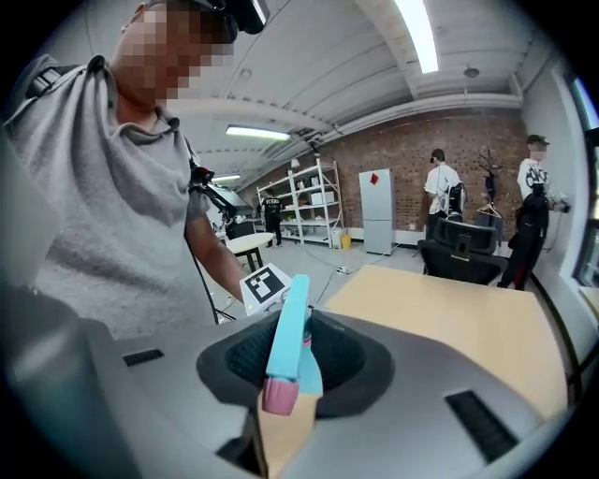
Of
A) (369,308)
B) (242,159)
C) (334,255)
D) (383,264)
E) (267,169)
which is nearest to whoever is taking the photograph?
(369,308)

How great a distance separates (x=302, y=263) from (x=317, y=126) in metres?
2.903

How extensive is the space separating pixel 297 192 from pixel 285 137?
4.423 ft

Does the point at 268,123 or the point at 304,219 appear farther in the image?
the point at 304,219

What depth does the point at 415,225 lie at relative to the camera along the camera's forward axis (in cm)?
230.9

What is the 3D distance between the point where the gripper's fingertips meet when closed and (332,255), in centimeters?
288.6

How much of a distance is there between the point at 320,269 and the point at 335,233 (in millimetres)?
1042

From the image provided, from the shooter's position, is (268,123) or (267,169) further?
(267,169)

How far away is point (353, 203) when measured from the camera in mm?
3162

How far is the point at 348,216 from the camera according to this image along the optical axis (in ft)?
11.057

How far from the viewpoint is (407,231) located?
8.045 feet

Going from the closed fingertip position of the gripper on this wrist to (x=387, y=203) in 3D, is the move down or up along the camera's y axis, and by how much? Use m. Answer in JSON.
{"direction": "up", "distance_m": 0.701}

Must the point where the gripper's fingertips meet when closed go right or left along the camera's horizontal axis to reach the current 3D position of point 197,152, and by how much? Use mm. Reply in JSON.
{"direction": "left", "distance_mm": 2395}

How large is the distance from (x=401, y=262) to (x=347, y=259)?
964mm

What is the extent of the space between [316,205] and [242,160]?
9.793ft

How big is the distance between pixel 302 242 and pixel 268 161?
3138 millimetres

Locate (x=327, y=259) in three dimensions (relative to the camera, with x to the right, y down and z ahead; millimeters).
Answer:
(583, 338, 2774)

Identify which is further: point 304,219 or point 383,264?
point 304,219

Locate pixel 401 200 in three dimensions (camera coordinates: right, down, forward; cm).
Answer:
(203.2, -81.7, 236.0)

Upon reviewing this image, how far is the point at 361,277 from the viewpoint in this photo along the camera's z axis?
706 millimetres

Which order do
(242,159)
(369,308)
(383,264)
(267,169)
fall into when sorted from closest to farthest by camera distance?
(369,308), (383,264), (242,159), (267,169)

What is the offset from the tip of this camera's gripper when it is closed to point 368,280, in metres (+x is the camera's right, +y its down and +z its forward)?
(0.367, 0.139, 0.566)

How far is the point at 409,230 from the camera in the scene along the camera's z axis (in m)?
2.419

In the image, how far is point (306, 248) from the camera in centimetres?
357.7

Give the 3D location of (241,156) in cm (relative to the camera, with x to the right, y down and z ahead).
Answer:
(-168.1, -260.1, 377.8)

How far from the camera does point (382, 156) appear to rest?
7.662 ft

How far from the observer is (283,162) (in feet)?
14.260
